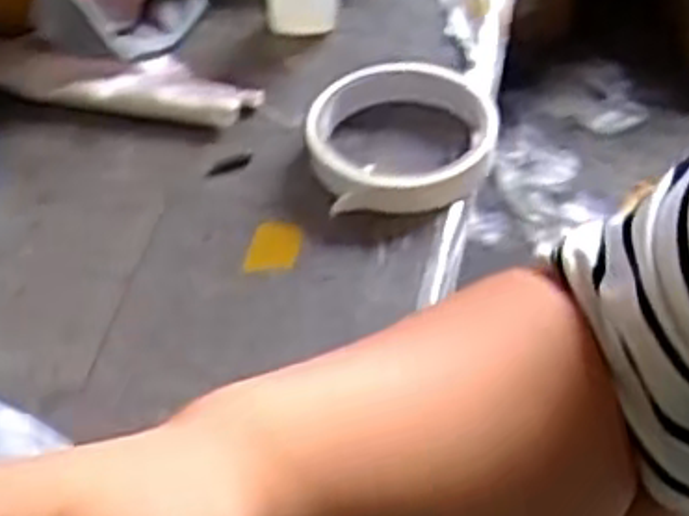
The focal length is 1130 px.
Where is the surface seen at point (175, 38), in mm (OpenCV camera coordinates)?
(-87, -113, 589)

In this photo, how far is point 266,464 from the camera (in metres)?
0.258

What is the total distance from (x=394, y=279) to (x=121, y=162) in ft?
0.482

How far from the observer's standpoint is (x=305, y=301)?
47.7cm

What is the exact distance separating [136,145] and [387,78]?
12.3cm

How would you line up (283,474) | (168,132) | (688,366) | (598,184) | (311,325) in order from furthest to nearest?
(598,184)
(168,132)
(311,325)
(688,366)
(283,474)

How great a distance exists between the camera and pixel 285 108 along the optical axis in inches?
21.81

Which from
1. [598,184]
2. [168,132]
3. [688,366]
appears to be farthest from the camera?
[598,184]

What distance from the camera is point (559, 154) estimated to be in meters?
1.496

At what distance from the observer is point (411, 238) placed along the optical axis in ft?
1.630

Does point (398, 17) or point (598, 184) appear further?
point (598, 184)

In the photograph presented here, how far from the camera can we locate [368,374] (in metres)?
0.319

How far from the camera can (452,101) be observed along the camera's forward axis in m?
0.557

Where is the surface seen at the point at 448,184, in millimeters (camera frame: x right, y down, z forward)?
(46, -32, 502)

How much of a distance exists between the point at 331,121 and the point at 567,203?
3.167 ft

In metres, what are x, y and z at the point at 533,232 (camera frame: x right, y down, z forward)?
(0.237, -0.031, 1.418)

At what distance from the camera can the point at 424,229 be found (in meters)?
0.500

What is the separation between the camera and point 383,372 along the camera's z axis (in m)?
0.323

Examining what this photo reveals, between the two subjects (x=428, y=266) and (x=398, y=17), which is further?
(x=398, y=17)

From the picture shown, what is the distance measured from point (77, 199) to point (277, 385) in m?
0.261

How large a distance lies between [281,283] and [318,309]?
2.0 cm

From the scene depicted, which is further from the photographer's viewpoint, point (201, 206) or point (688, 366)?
point (201, 206)

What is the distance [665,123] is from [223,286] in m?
1.229
